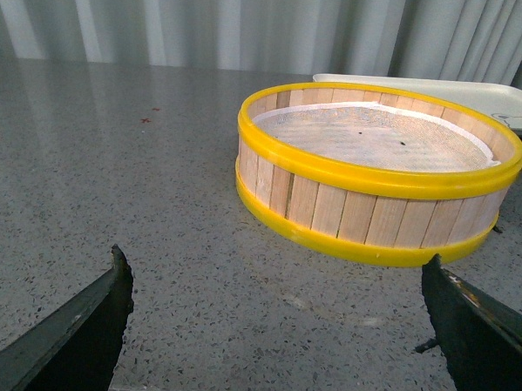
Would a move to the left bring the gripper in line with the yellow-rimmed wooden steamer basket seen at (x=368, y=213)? No
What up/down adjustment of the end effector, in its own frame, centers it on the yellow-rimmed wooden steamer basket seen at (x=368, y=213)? Down 0.042 m
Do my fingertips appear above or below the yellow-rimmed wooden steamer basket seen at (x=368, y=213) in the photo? Below
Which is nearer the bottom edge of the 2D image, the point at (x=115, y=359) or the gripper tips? The point at (x=115, y=359)
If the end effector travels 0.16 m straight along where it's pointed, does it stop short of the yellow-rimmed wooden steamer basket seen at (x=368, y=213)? No
